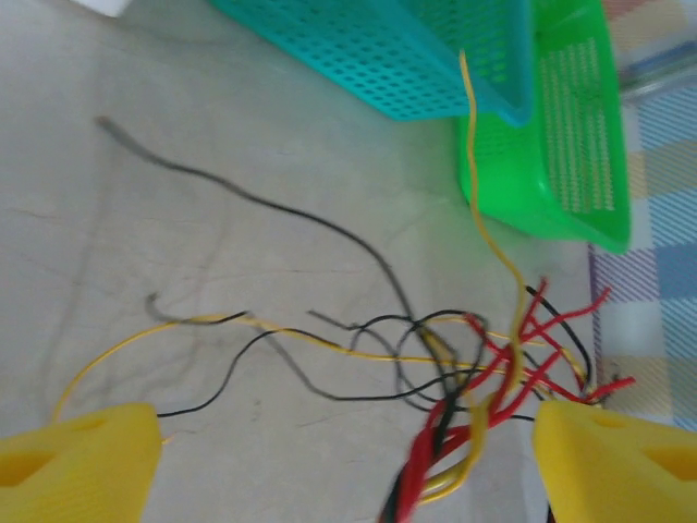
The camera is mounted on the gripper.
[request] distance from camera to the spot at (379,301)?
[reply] Approximately 335 mm
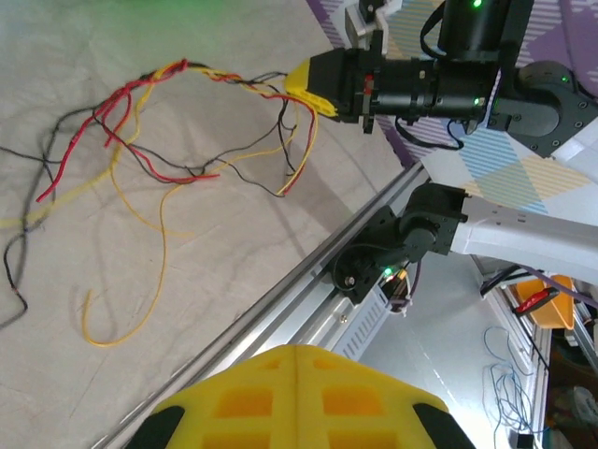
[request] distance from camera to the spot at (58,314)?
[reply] Approximately 278 mm
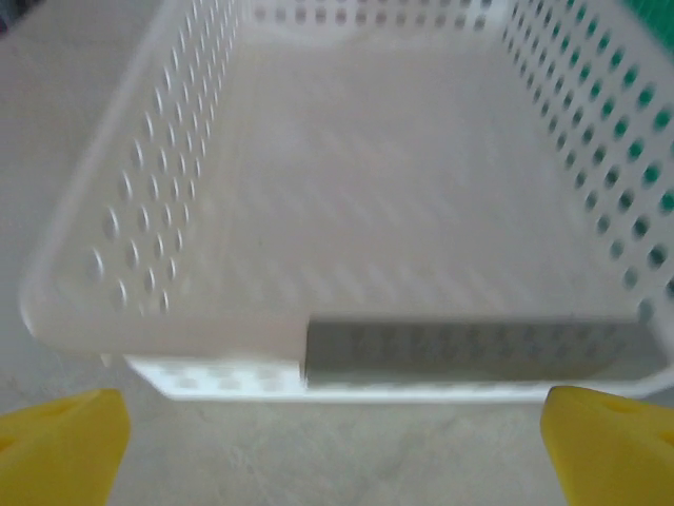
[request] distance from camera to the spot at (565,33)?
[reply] Approximately 227 mm
